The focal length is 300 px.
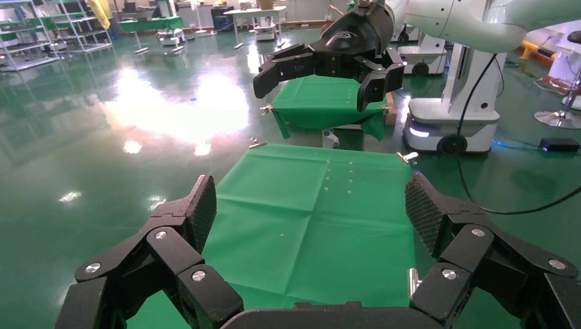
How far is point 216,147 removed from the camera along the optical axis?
2416 millimetres

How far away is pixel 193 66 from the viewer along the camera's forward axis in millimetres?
4252

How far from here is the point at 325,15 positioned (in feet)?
20.433

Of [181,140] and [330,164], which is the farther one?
[181,140]

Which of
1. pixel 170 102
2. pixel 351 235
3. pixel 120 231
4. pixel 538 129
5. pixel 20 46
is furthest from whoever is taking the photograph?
pixel 20 46

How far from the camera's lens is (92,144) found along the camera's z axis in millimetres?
2436

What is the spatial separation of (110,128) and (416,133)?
2558 mm

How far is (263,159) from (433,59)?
3219 mm

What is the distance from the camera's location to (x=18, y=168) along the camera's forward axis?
7.033 feet

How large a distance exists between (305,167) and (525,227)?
116.7 centimetres

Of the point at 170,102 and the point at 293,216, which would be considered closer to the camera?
the point at 293,216

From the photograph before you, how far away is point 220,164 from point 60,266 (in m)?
1.092

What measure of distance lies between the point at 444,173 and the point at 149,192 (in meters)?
1.859

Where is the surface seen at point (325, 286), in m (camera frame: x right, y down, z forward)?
(0.072, 0.253, 0.637)

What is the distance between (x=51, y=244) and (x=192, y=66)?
3.268 meters

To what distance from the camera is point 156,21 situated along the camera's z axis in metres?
5.284

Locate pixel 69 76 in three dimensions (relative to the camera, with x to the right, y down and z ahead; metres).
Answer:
(-2.888, -1.196, 3.846)

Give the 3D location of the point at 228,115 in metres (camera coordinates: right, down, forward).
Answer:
(-0.613, -0.515, 2.915)

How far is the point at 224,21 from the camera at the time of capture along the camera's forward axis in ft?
19.847

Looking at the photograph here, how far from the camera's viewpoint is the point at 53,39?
5.224m

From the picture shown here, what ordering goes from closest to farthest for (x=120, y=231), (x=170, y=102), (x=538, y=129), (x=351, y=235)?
1. (x=351, y=235)
2. (x=120, y=231)
3. (x=538, y=129)
4. (x=170, y=102)

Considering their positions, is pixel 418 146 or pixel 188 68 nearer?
pixel 418 146

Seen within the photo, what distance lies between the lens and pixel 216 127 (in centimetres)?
269.1
